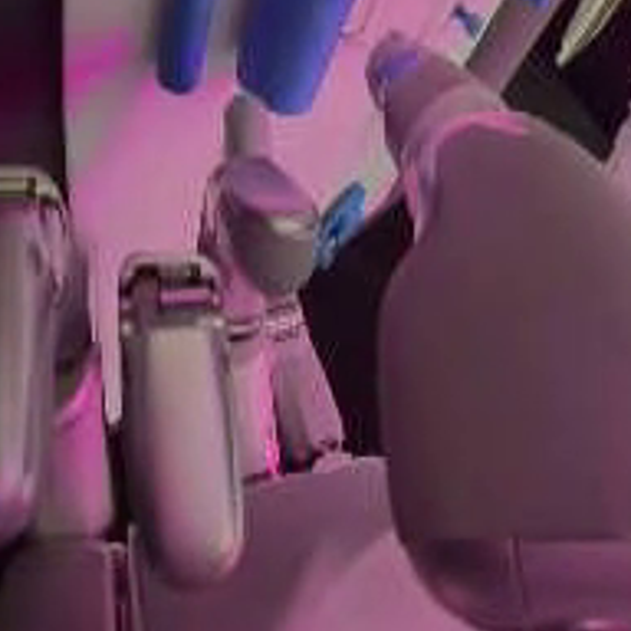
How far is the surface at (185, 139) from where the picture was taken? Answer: 16.3 centimeters
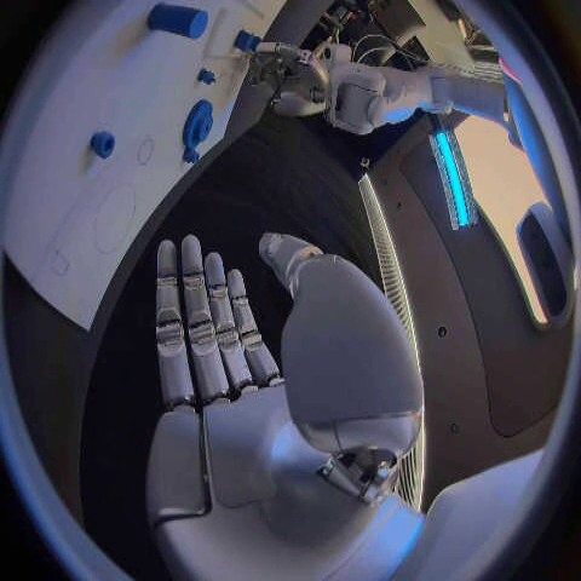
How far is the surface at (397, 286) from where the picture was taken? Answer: 177.3 centimeters
